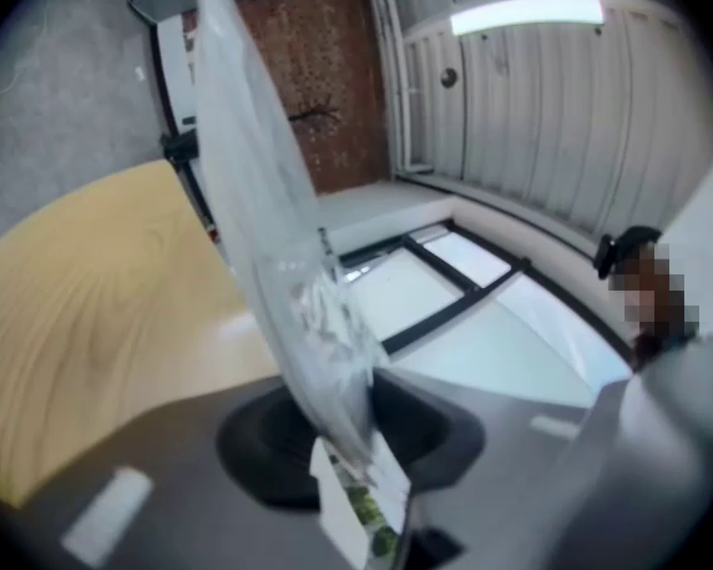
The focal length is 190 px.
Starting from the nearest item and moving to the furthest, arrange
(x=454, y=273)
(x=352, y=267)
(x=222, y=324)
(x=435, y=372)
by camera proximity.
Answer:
(x=222, y=324) < (x=435, y=372) < (x=454, y=273) < (x=352, y=267)

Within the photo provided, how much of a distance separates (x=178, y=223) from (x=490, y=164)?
7.869 ft

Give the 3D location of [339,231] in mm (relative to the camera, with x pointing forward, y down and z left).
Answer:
(1459, -432, 134)

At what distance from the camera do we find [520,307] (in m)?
1.127

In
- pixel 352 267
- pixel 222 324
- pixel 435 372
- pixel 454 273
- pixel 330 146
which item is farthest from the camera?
pixel 330 146

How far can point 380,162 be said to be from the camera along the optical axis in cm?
237.7

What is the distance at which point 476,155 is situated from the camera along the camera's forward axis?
5.171 feet

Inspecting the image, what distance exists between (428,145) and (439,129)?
0.292m

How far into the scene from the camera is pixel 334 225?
1510 millimetres

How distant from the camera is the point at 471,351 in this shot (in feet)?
3.197

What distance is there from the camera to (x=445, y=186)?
6.351 feet

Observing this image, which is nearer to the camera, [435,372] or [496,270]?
[435,372]

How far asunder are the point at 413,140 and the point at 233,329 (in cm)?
309.5

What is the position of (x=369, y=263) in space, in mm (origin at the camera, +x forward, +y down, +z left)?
(1702, -194, -121)

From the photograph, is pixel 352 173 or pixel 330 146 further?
pixel 352 173

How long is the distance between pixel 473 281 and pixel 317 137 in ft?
7.371

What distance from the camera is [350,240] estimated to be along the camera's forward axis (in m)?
1.564

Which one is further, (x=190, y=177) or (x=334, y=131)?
(x=334, y=131)

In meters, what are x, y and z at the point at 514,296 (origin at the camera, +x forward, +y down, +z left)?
(1.209, 0.098, -1.210)

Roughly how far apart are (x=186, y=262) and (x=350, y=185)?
8.488 ft

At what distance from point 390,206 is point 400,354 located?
135.1cm

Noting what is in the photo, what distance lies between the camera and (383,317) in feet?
4.124

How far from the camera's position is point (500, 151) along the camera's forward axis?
4.360 ft
